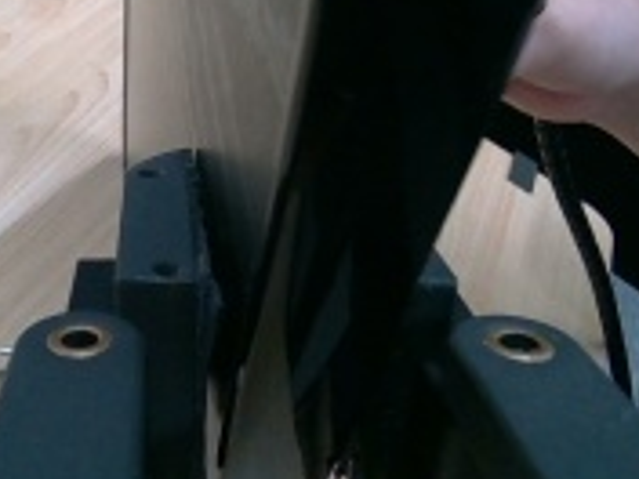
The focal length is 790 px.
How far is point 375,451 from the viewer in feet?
0.287

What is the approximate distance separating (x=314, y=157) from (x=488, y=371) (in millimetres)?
29

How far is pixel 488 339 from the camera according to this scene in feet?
0.273

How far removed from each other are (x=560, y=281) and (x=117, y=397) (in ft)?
1.709

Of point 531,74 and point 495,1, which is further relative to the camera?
point 531,74

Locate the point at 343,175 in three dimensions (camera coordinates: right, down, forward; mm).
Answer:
(2, -5, 63)

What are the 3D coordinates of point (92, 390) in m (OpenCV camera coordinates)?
(-0.020, 0.014, 0.069)

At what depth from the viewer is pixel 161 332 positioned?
0.272 feet

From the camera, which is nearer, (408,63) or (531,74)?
(408,63)

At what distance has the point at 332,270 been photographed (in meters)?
0.069

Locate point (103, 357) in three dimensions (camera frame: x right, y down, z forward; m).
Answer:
(-0.021, 0.011, 0.073)

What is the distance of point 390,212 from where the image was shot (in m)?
0.066

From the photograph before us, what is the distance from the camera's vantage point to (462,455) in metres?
0.080

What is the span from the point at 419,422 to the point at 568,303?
1.583 feet

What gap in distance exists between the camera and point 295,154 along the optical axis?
2.46 inches

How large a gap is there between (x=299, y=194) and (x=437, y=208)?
0.036 ft

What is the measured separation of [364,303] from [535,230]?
533 millimetres

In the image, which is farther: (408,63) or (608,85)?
(608,85)

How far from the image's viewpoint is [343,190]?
6.4cm

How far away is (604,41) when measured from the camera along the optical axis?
1.018 ft

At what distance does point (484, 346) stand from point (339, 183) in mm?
28
